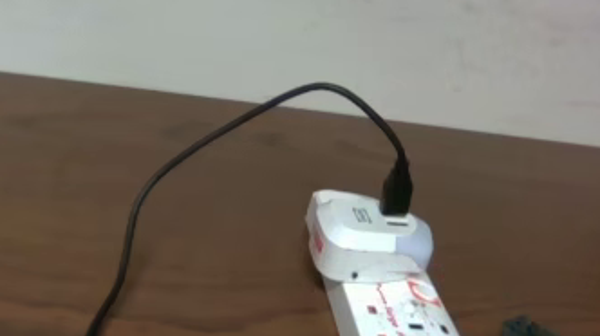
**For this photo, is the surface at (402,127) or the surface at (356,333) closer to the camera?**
surface at (356,333)

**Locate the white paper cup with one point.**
not in frame

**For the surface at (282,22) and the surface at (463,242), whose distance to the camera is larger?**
surface at (282,22)

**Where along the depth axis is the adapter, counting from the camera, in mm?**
339

